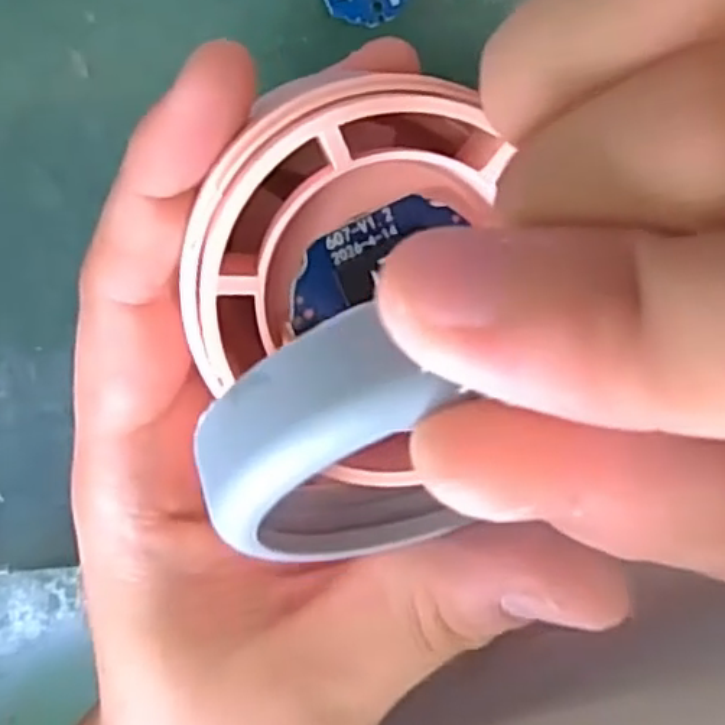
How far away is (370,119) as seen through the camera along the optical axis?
0.344ft

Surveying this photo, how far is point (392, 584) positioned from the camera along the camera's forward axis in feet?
0.444

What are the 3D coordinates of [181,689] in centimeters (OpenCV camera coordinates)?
(-3.0, 4.9, 14.8)

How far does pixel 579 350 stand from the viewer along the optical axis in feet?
0.226

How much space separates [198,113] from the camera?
0.362 feet

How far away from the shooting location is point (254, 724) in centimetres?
14.9

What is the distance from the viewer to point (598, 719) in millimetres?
192

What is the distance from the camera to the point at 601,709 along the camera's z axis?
192mm

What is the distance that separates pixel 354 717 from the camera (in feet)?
0.465

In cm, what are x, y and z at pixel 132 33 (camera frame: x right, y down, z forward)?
(-6.5, -9.3, 21.7)

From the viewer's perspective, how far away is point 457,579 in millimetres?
128
